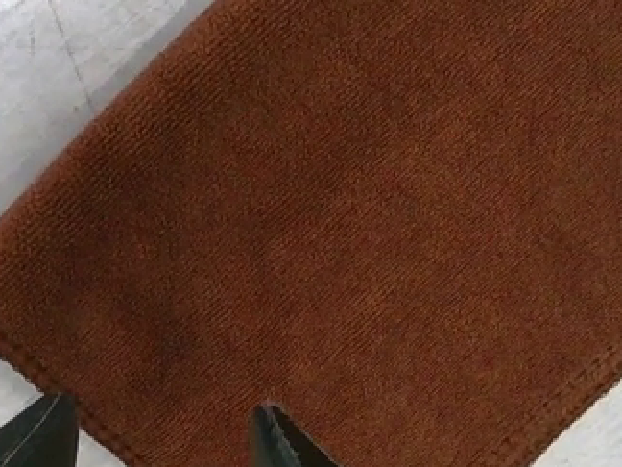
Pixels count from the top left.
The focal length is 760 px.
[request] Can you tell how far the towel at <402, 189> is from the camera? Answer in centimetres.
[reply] It's about 19 centimetres away.
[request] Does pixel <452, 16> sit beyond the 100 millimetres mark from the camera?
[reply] yes
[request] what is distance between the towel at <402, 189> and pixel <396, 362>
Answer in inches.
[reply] It's about 2 inches.
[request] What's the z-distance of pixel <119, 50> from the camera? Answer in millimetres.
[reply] It's 165 millimetres away.
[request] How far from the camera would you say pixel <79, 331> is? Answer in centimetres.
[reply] Pixel <79, 331> sits about 17 centimetres away.
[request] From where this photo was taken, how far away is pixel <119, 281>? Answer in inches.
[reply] Roughly 7 inches from the viewpoint.
